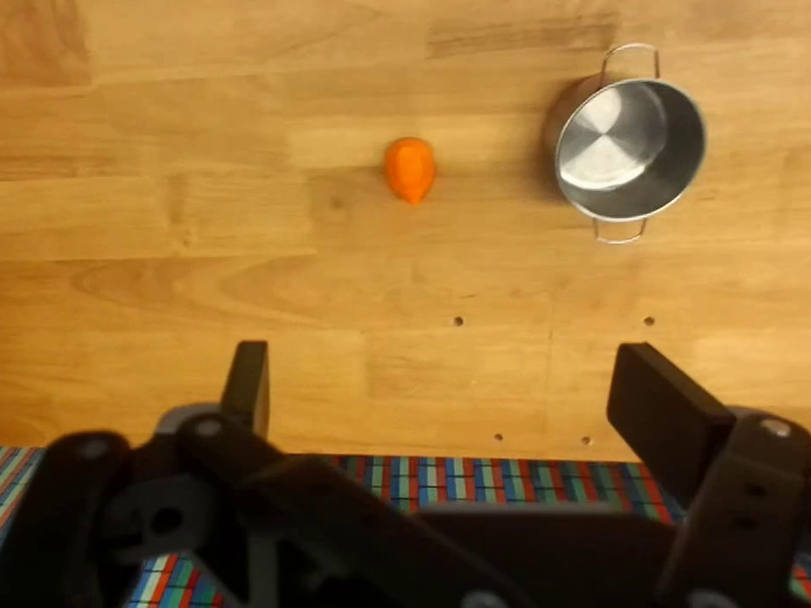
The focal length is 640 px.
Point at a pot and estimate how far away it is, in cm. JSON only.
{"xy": [625, 122], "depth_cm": 47.5}
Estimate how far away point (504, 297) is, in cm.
55.8
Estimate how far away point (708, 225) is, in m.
0.506
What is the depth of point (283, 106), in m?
0.512
